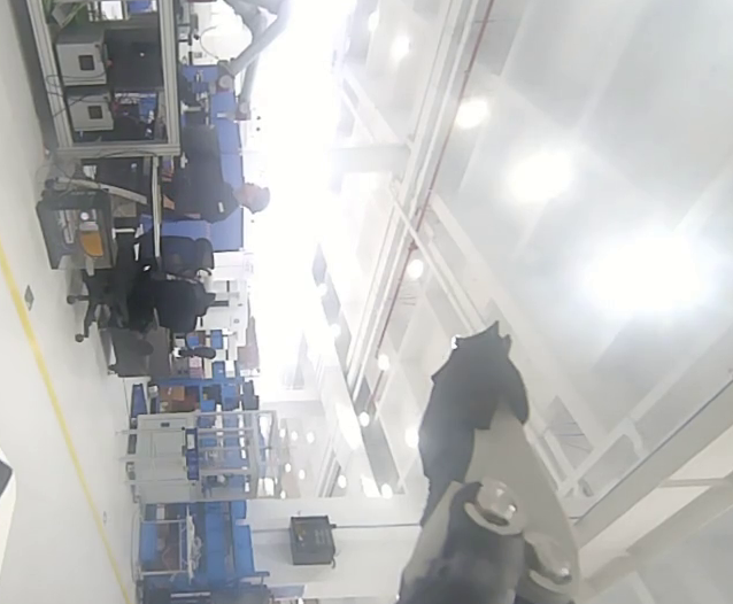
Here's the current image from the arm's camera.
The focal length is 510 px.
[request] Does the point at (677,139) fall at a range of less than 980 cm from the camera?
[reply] Yes
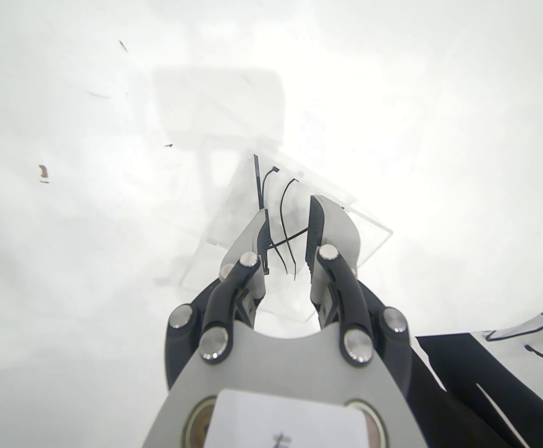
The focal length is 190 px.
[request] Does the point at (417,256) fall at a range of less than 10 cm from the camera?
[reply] No
